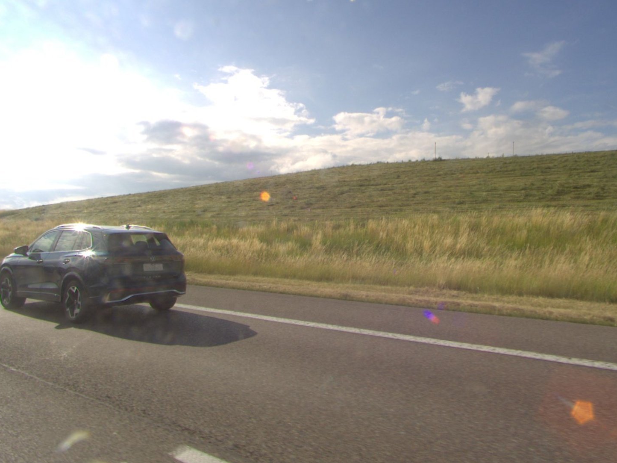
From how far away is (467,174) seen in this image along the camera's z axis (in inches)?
2161

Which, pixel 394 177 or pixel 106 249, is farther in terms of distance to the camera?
pixel 394 177

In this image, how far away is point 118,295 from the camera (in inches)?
274

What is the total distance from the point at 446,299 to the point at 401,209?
2585cm

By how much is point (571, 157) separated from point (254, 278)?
66054 millimetres

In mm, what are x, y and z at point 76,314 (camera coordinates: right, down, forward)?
(-3842, 1334, 7303)

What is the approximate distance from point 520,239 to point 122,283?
1710cm

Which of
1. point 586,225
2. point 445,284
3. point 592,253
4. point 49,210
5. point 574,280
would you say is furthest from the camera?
point 49,210

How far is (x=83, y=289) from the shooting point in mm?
7370

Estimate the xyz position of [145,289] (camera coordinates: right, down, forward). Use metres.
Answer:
(-2.69, 0.93, 7.19)

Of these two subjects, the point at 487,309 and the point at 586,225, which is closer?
the point at 487,309

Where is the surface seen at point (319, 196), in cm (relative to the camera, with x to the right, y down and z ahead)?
(143, -418, 5154)

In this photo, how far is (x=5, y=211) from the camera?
268 feet

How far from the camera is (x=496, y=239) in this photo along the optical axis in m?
19.4

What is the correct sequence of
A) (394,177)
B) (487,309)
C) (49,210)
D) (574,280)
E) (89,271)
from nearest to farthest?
(89,271) → (487,309) → (574,280) → (394,177) → (49,210)

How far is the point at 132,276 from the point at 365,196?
39.8m

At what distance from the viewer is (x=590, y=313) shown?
793 centimetres

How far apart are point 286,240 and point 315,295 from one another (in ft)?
50.7

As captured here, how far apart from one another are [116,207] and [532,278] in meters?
69.3

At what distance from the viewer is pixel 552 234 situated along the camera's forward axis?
785 inches

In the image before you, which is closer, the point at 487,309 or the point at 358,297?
the point at 487,309

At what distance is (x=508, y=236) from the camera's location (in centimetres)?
1957

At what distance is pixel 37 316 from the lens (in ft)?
26.5
